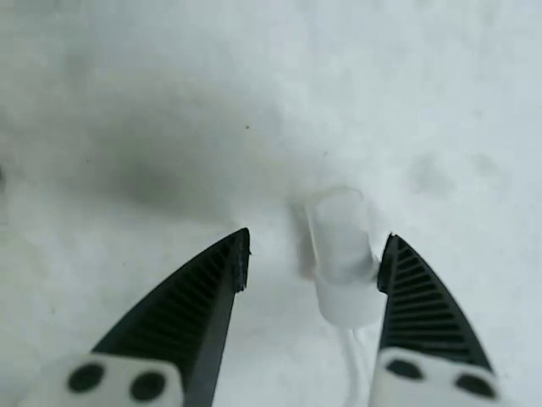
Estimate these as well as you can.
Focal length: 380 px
**Going by depth from the camera, is the spot at [116, 219] the nearer one relative to the spot at [11, 315]? Return a boolean.**
true

**Relative to the spot at [143, 377], how far back does the spot at [434, 191] sit?**
Close to 1.7 inches.

**How far is the spot at [470, 160] from where the picture was taken?**
About 4.4 inches from the camera.

**What's the depth of the spot at [369, 286] in this frame?**
It's about 4.9 inches away.

**Please report the distance between the lens and the spot at [251, 346].**
Maybe 6.2 inches.

**How far is the spot at [369, 286] to the spot at [434, 191]?**
1.4 inches

**dist the spot at [143, 377] to the spot at [470, 160]?**
It comes to 4.0 inches.

